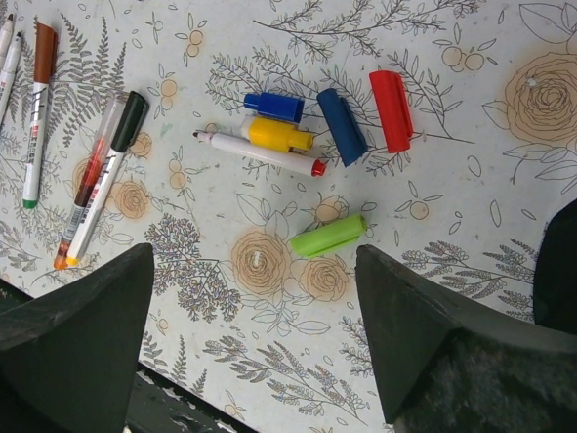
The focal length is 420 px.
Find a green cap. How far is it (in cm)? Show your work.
Pixel: (328, 236)
Edges: (294, 251), (365, 222)
Apparent span = √((365 − 294)² + (251 − 222)²) = 77 px
Actual span ≈ 4.3 cm
Depth = focal length × actual span / apparent span = 420 × 4.3 / 77 = 23.5 cm
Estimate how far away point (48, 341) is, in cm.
7.5
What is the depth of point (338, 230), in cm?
22.7
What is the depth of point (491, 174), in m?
0.201
